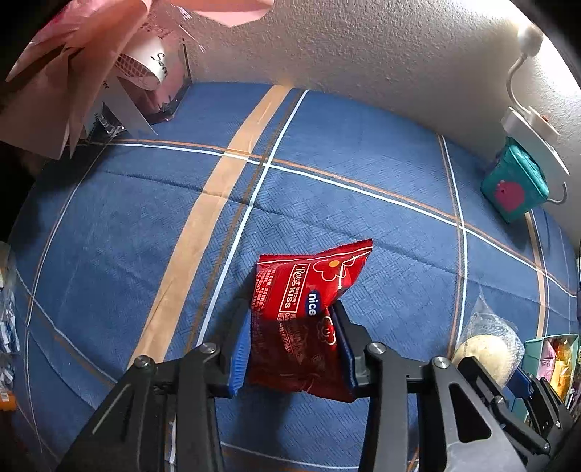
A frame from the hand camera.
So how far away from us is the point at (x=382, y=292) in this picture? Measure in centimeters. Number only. 15.0
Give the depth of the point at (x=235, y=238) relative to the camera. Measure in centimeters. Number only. 16.0
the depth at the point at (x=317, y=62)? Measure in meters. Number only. 0.202
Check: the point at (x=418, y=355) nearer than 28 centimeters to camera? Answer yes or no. Yes
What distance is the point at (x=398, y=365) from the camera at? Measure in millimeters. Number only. 63
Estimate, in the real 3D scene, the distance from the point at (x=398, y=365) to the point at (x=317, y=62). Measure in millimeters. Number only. 305
